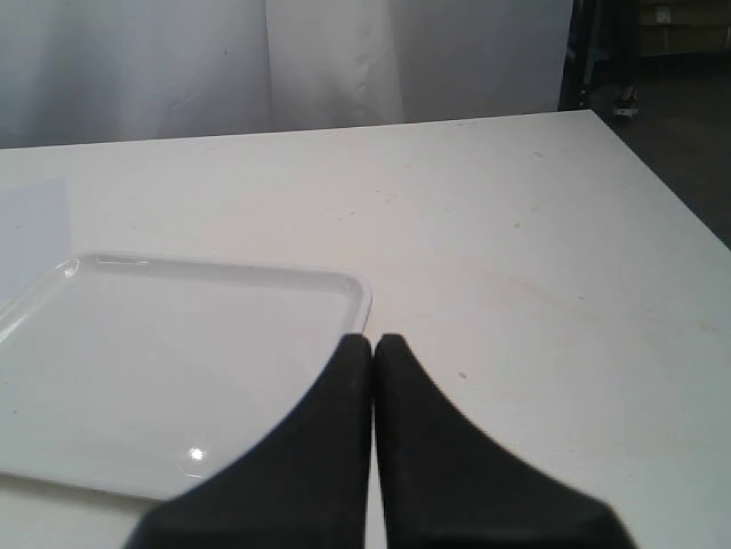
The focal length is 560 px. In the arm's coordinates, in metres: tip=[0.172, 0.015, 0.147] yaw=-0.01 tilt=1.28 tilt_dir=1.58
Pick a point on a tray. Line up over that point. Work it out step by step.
Tray: at (149, 368)
Going straight down, the gripper lands: below the image
Gap right in the image ≈ -0.147 m
Gap up in the image ≈ 0.172 m
Image right, in the arm's axes = (cos(yaw), sin(yaw)) = (cos(-0.01), sin(-0.01)) = (1.000, -0.010)
Image up, in the arm's axes = (-sin(yaw), cos(yaw)) = (0.010, 1.000)
Move = gap right * image right + gap up * image up = -0.147 * (1.000, -0.010) + 0.172 * (0.010, 1.000) = (-0.145, 0.173) m
New position = tip + move = (0.172, 0.015) + (-0.145, 0.173) = (0.027, 0.188) m
Distance to move = sqrt((-0.145)^2 + 0.173^2) = 0.226 m
Lined up to begin with (within 0.02 m)? 0.226 >= 0.02, so no
